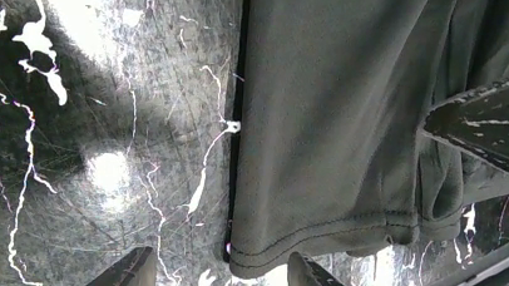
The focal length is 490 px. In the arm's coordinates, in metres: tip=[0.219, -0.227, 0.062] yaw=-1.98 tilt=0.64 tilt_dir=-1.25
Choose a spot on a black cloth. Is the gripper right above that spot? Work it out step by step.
Black cloth: at (399, 1)
Going straight down, the gripper lands at: (156, 196)
Gap right in the picture ≈ 0.111 m
Gap up in the picture ≈ 0.069 m
Picture right, in the arm's axes = (cos(yaw), sin(yaw)) = (cos(-1.98), sin(-1.98)) = (-0.398, -0.917)
Picture up, in the arm's axes = (-sin(yaw), cos(yaw)) = (0.917, -0.398)
Move = gap right × picture right + gap up × picture up = 0.111 × (-0.398, -0.917) + 0.069 × (0.917, -0.398) = (0.019, -0.129) m
Target = tip + move = (0.219, -0.227) + (0.019, -0.129) = (0.238, -0.356) m
Distance to move = √(0.019² + (-0.129)²) = 0.130 m
Lined up (within 0.02 m)? 0.130 ≥ 0.02, so no
